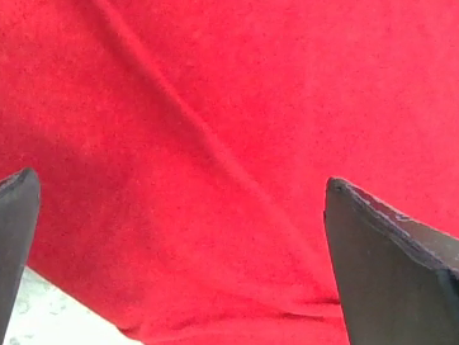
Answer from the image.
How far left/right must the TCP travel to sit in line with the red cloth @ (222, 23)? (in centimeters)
1.7 cm right
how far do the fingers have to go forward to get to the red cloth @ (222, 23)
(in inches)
approx. 5.9 in
